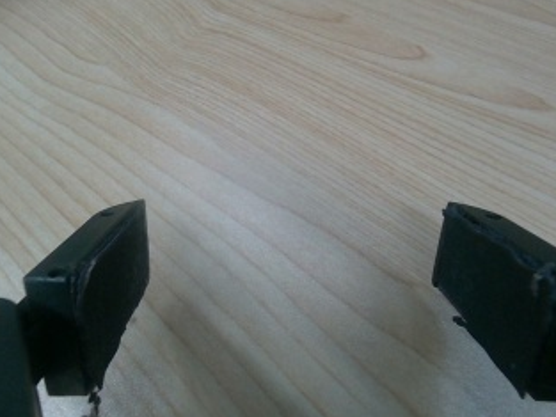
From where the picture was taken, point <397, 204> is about 12.7 centimeters away.
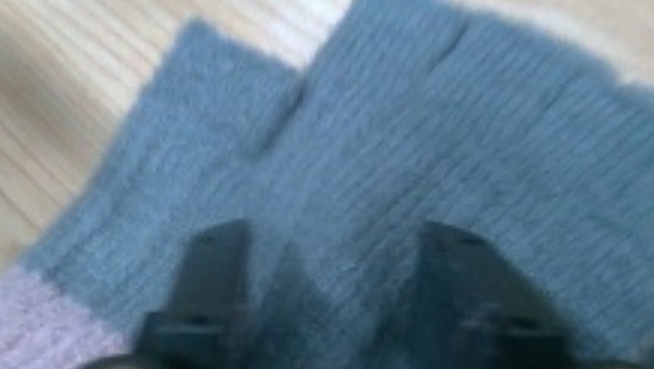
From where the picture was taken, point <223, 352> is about 6.9 centimeters away.
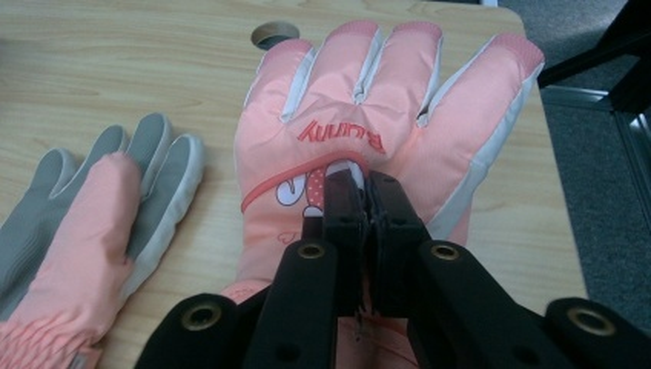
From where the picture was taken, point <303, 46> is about 17.7 centimeters away.
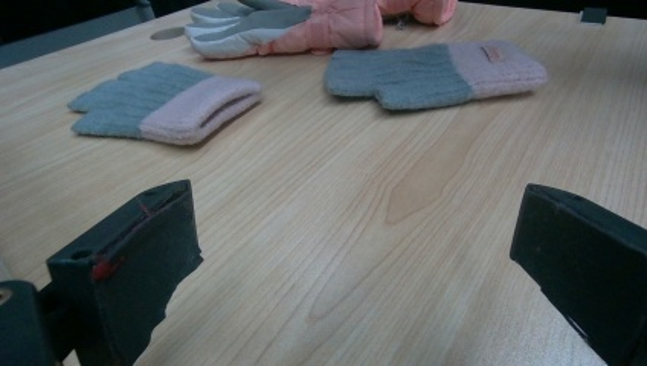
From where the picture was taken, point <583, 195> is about 16.5 centimeters away.
